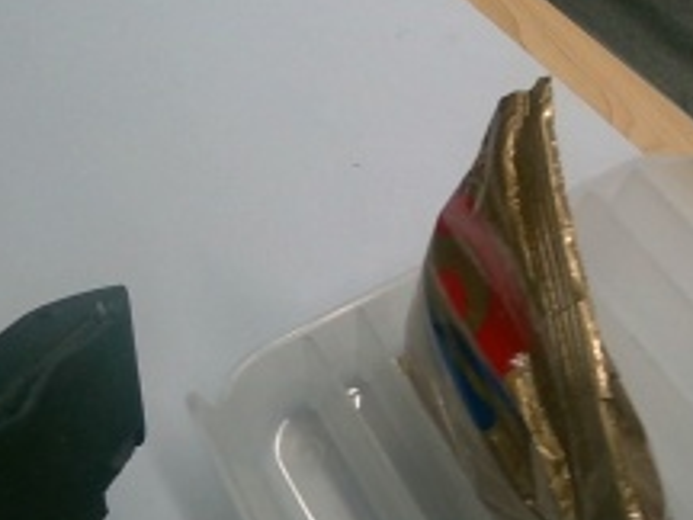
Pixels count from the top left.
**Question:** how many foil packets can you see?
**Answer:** Just one

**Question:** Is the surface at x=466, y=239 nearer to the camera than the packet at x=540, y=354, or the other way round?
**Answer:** The packet at x=540, y=354

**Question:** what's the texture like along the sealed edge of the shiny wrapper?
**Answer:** It has crimped ridges running along the seal.

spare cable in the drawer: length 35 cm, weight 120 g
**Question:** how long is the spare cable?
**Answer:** The spare cable is 35 cm long.

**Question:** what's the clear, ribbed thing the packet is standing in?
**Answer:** It's a translucent plastic container.

